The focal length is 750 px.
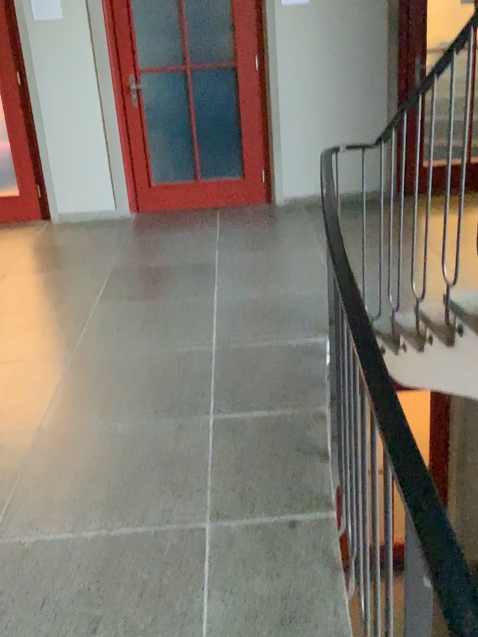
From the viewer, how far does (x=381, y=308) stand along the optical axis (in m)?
3.42

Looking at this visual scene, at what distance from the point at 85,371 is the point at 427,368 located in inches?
63.6

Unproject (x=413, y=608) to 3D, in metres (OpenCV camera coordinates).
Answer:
(0.27, 0.44, 1.15)

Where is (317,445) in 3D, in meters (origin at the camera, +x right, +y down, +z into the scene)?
(0.30, 0.48, 2.81)

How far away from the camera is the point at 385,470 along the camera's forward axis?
1.30 metres

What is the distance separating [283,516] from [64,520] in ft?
2.38

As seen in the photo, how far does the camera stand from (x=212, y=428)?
3005 millimetres

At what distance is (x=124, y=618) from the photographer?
208 centimetres

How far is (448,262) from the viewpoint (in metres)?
4.54

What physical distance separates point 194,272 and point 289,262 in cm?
62

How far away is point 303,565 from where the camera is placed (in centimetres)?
221

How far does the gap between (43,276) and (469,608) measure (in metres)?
4.41

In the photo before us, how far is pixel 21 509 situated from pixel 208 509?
640 mm

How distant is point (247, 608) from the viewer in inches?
81.9

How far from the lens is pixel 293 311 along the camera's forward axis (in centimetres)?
408

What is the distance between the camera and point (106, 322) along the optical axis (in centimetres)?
411

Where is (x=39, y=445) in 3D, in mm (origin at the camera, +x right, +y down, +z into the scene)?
(-777, 497, 2960)
